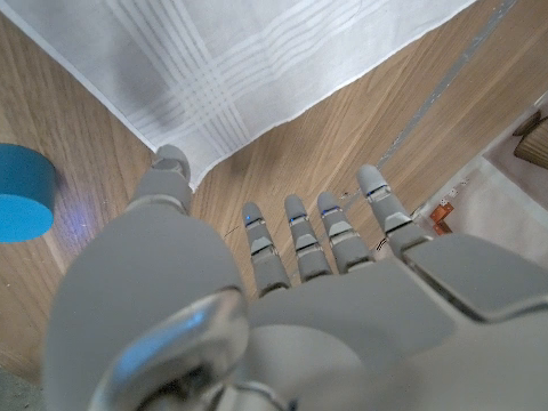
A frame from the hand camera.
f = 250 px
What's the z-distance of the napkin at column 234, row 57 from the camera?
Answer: 168 mm.
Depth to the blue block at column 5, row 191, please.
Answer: 129 mm.
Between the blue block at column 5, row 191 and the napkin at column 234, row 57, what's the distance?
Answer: 146 mm.
